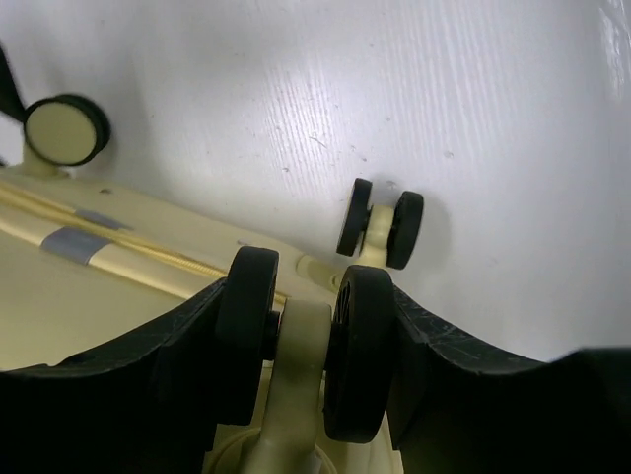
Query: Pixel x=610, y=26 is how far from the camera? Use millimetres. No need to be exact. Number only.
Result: 228
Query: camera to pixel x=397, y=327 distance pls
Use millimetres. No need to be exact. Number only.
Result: 99
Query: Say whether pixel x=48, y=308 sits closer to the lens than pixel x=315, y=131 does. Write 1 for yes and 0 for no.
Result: 1
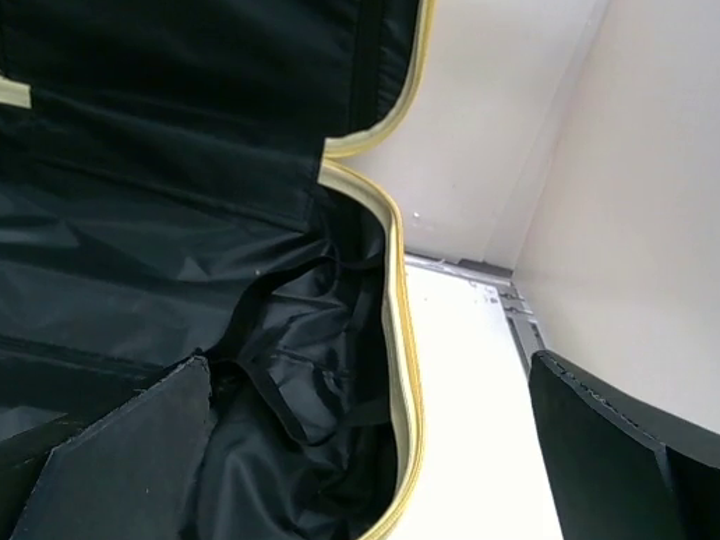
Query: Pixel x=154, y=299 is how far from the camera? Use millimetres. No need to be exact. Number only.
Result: 442
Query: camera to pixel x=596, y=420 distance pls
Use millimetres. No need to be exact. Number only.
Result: 98
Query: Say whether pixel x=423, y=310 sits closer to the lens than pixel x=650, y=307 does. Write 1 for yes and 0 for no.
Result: 0
